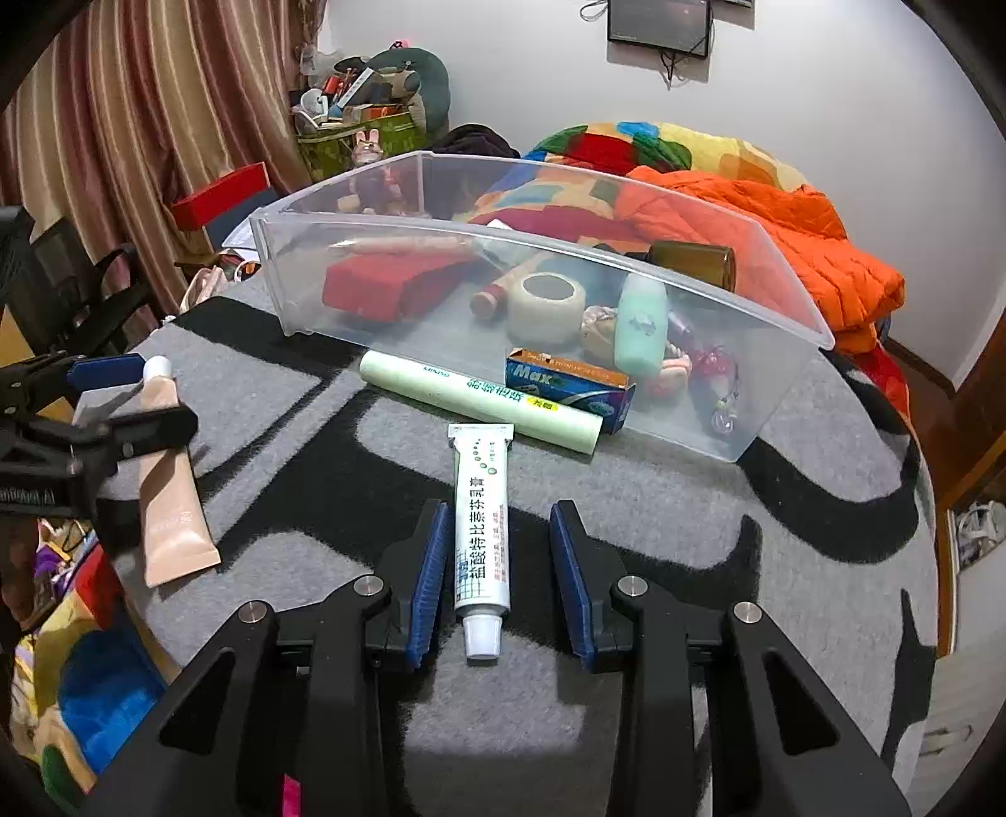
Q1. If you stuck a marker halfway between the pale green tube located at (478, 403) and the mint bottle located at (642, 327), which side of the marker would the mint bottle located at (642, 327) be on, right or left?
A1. right

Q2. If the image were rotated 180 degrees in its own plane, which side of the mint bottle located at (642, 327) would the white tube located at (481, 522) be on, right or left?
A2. right

